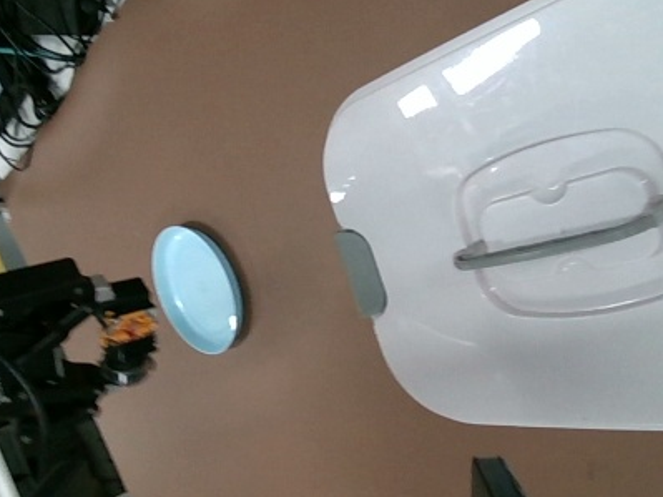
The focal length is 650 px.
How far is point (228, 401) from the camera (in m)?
0.93
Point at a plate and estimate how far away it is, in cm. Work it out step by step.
Location: (196, 285)
Edge pixels: (177, 226), (219, 352)
Span in the image = sqrt((219 - 177)**2 + (352 - 226)**2) = 133 px
Actual span ~ 18.5 cm
Depth = focal length * actual span / span in the image = 650 * 18.5 / 133 = 90.4 cm
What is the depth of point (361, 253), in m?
0.45
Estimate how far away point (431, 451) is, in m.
0.68
